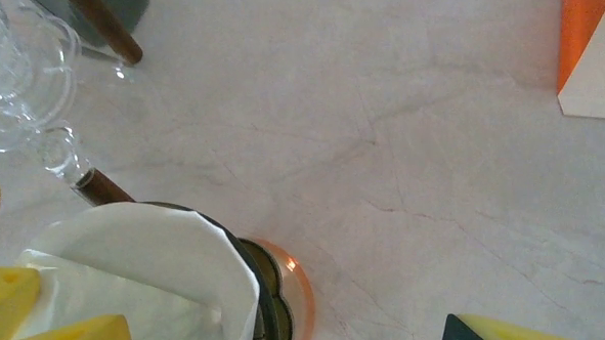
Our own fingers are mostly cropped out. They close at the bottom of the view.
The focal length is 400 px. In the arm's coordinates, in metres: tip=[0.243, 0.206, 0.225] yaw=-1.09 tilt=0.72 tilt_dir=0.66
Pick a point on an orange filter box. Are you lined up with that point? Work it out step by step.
Orange filter box: pixel (587, 23)
Going straight down, the gripper lands at: (331, 301)
Gap right in the picture: about 0.173 m
Gap up in the picture: about 0.174 m
Picture right, in the arm's axes = (cos(yaw), sin(yaw)) = (cos(-1.09), sin(-1.09)) = (0.462, -0.887)
Picture up, in the arm's axes = (-sin(yaw), cos(yaw)) = (0.887, 0.462)
Move = gap right * picture right + gap up * picture up = 0.173 * (0.462, -0.887) + 0.174 * (0.887, 0.462) = (0.234, -0.073) m
Target = tip + move = (0.243, 0.206) + (0.234, -0.073) = (0.477, 0.133) m
Distance to move = sqrt(0.234^2 + (-0.073)^2) = 0.245 m
Lined up (within 0.02 m)? 0.245 >= 0.02, so no
